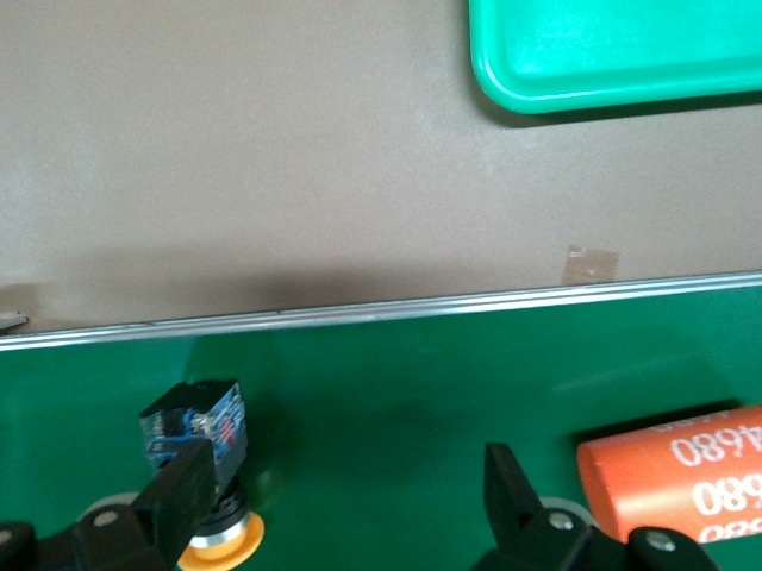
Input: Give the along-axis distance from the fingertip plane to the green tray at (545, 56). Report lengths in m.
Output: 0.101 m
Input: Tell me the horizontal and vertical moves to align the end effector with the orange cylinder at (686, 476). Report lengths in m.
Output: Right by 0.130 m and down by 0.017 m
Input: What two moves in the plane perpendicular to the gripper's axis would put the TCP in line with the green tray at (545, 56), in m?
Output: Right by 0.098 m and up by 0.173 m
